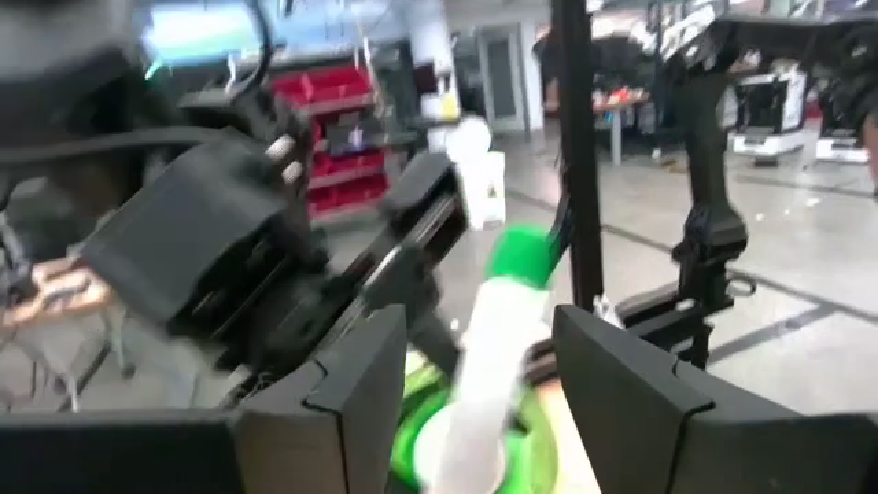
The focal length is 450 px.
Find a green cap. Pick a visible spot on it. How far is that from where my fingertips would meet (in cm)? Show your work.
Where the fingertips would meet: pixel (483, 328), depth: about 11.0 cm
Green cap: pixel (523, 261), depth: about 10.5 cm
Forward = object depth - fingertip depth = 10.5 - 11.0 = -0.5 cm
Right of the fingertips: about 0.9 cm
Down from the fingertips: about -1.7 cm
Straight-line distance = sqrt(forward^2 + right^2 + down^2) = sqrt((-0.5)^2 + 0.9^2 + (-1.7)^2) = 2.0 cm
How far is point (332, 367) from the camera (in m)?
0.07
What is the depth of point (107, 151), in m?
0.15
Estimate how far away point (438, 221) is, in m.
0.20
